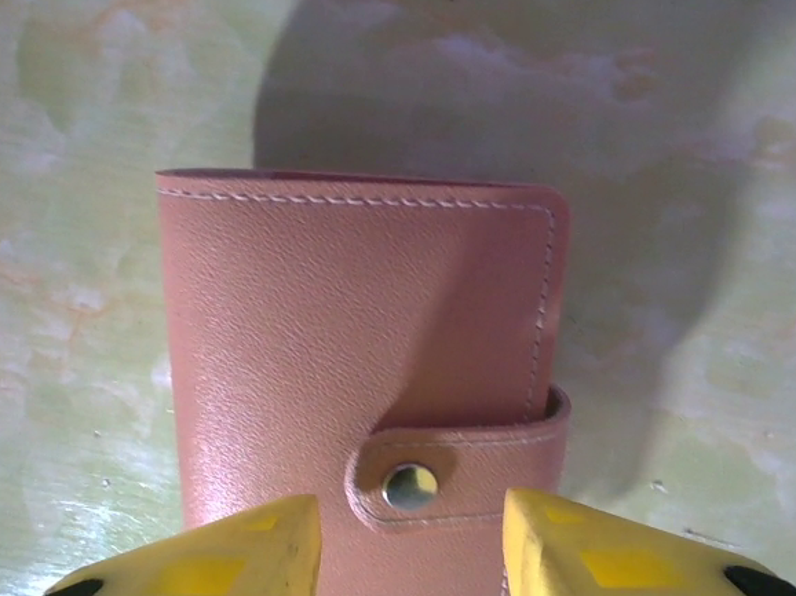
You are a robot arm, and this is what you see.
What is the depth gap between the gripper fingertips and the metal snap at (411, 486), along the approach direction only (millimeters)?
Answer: 5 millimeters.
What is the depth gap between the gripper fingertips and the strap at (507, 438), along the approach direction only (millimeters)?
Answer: 10 millimeters.
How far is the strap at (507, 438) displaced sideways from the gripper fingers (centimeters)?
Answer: Right by 1.7 centimeters.
